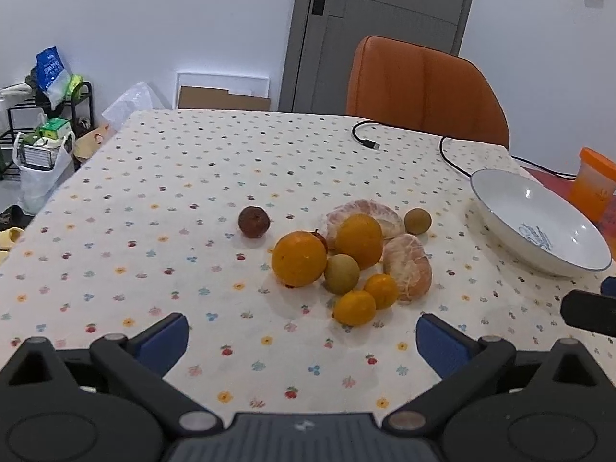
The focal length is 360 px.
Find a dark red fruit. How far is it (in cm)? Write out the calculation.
Location: (253, 221)
Edges: (244, 208), (262, 235)
Size in the image = √((262 − 244)² + (235 − 208)²) = 32 px
True size ≈ 2.6 cm
Distance from the camera = focal length × true size / size in the image = 360 × 2.6 / 32 = 29.2 cm
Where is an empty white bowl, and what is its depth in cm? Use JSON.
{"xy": [542, 226], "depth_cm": 38.9}
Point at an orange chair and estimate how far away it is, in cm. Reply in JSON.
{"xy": [425, 89], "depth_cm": 72.9}
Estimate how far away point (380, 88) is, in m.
0.63
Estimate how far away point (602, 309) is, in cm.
12.7
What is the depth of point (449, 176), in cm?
46.6
